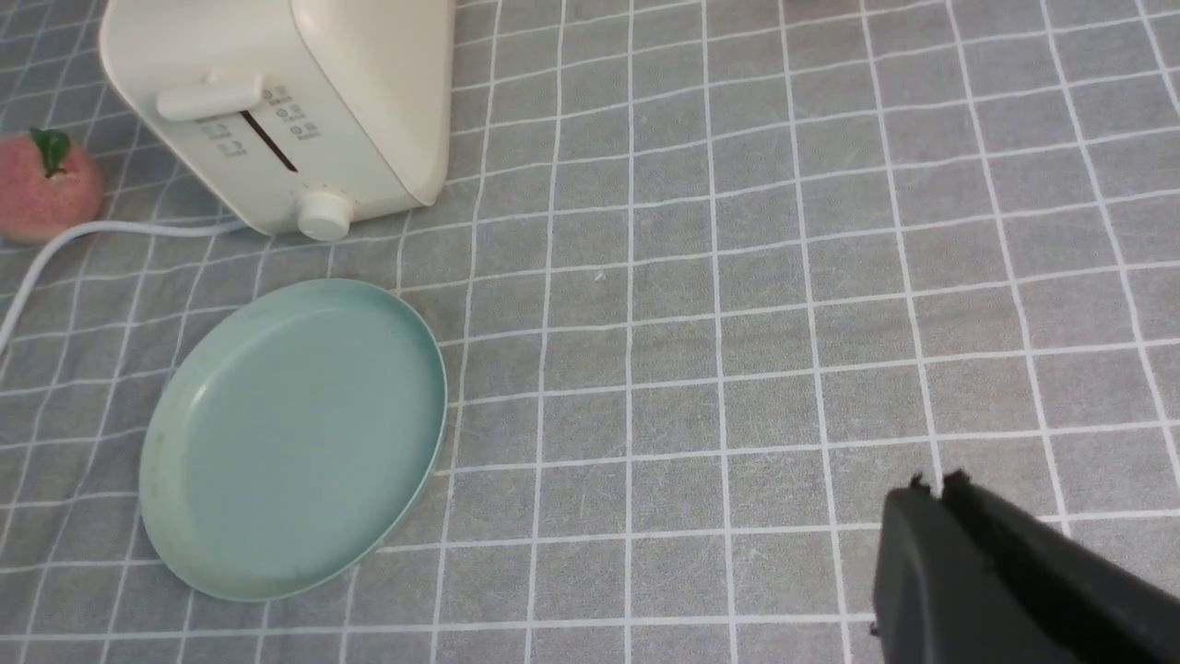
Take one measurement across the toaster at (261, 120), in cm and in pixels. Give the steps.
True size ≈ 16.8 cm
Edge pixels: (143, 120), (448, 120)
Size in pixels = 448 - 143 = 305 px
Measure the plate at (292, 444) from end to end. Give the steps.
True size ≈ 19.2 cm
Edge pixels: (167, 564), (417, 314)
Size in pixels = √((417 - 167)² + (564 - 314)²) = 354 px
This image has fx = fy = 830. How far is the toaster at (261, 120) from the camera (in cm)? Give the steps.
Depth = focal length × true size / size in pixels = 830 × 16.8 / 305 = 45.7 cm
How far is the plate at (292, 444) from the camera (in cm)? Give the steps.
Depth = focal length × true size / size in pixels = 830 × 19.2 / 354 = 45.0 cm
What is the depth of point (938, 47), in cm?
49.0
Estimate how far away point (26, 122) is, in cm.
70.0
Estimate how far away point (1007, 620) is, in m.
0.081
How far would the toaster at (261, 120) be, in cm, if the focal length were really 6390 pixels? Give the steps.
Depth = focal length × true size / size in pixels = 6390 × 16.8 / 305 = 352.0 cm
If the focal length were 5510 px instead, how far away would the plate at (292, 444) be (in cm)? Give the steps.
Depth = focal length × true size / size in pixels = 5510 × 19.2 / 354 = 298.8 cm
